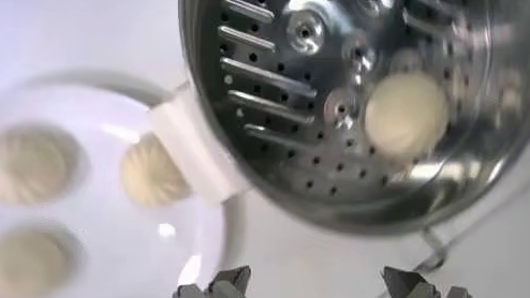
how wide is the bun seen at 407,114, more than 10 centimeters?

nope

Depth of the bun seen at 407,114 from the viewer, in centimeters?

29.4

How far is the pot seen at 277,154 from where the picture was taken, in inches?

12.4

